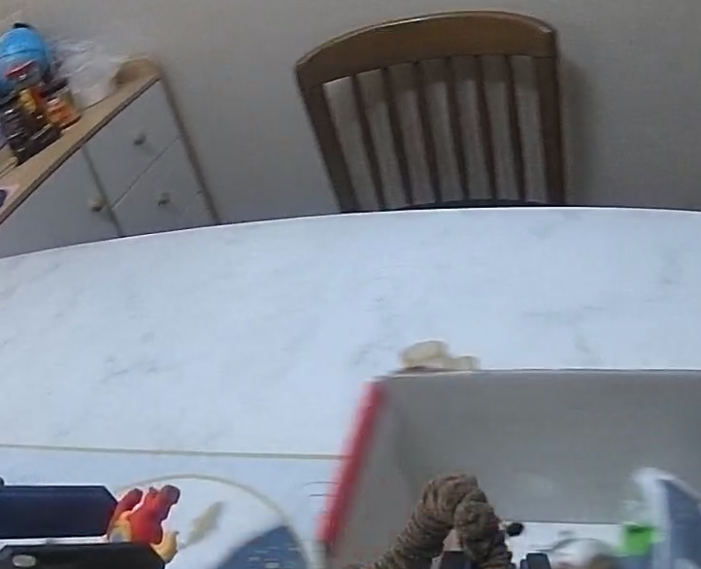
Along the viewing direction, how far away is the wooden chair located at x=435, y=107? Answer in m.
1.285 m
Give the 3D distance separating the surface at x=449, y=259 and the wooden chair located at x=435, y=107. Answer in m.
0.742 m
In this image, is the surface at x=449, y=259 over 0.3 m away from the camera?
Yes
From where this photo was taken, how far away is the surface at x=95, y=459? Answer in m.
0.528 m
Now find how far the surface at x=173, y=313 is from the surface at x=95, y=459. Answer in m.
0.175 m
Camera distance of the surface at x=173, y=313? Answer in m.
0.664 m
